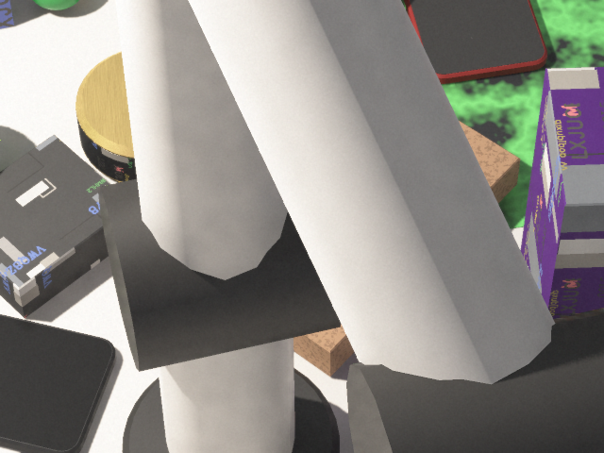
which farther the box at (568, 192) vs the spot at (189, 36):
the box at (568, 192)
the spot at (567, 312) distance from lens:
41.2 inches
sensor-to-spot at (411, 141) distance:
27.0 inches
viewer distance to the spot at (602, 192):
38.5 inches
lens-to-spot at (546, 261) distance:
41.0 inches
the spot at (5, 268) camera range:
45.1 inches
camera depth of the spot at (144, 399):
42.9 inches
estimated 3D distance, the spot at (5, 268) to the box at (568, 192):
13.3 inches
